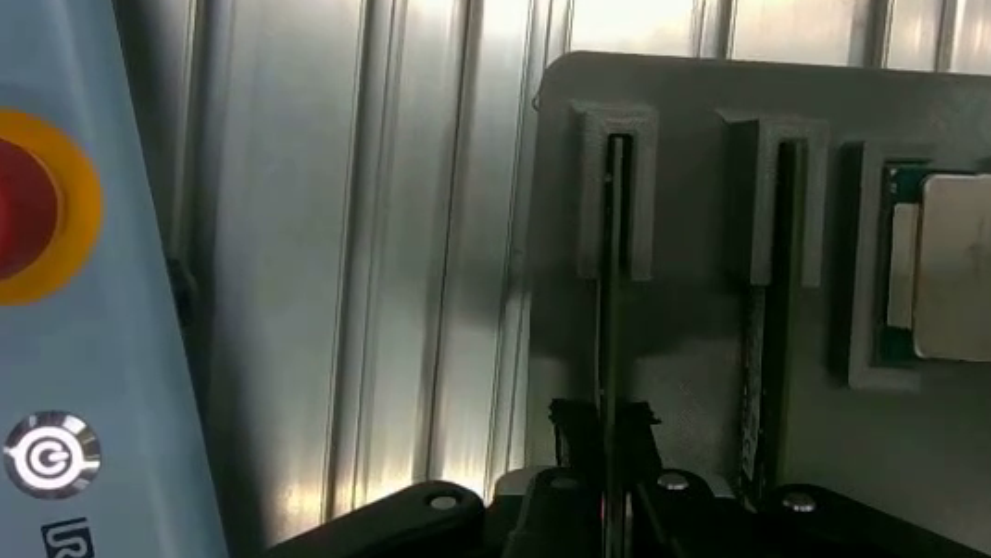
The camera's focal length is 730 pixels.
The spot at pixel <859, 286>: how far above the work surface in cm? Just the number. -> 1.8
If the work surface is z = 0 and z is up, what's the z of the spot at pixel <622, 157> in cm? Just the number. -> 2.8
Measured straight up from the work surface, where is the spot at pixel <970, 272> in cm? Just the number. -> 2.3
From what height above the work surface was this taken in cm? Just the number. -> 18.0
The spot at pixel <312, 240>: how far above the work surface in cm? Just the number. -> 0.0
